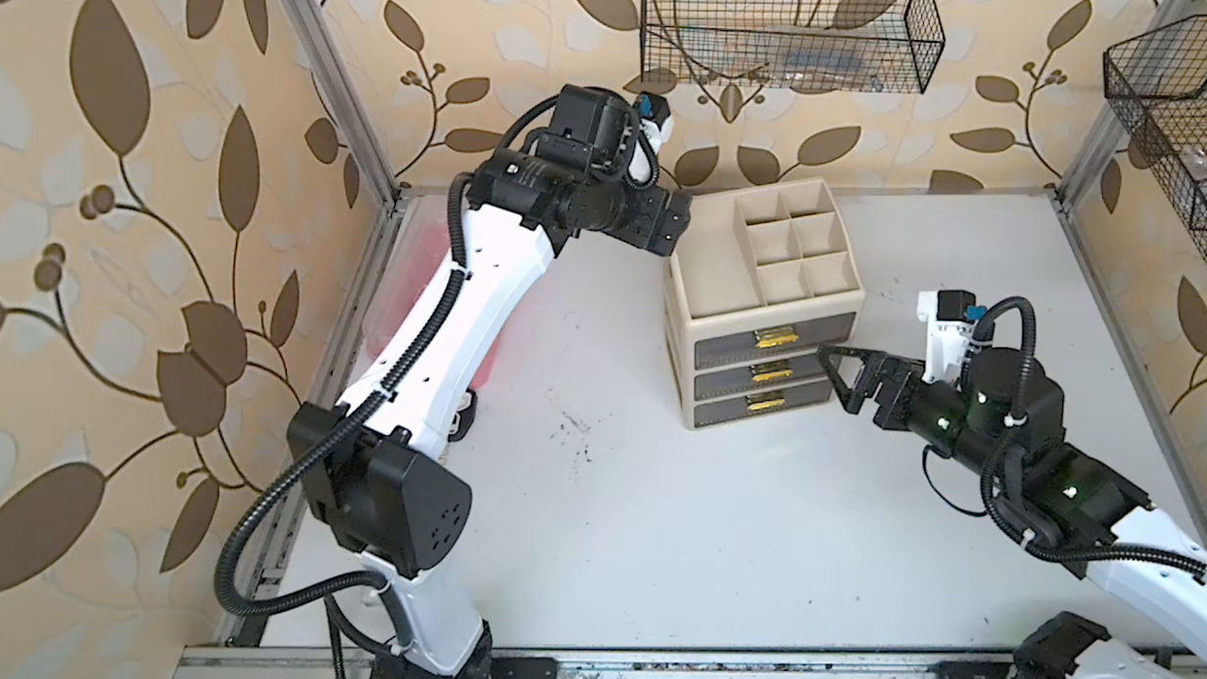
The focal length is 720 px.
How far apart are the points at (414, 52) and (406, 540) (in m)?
0.810
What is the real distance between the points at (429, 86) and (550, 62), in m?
0.199
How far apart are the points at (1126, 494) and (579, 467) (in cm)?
60.9
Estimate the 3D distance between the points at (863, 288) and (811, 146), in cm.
47.2
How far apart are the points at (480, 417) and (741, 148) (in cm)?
59.8
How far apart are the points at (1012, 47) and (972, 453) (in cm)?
69.4
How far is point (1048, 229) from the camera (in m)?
1.199
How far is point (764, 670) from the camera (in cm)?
77.6
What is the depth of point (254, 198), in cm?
91.6
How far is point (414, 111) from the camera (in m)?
1.141
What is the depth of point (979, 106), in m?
1.134
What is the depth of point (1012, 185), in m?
1.260
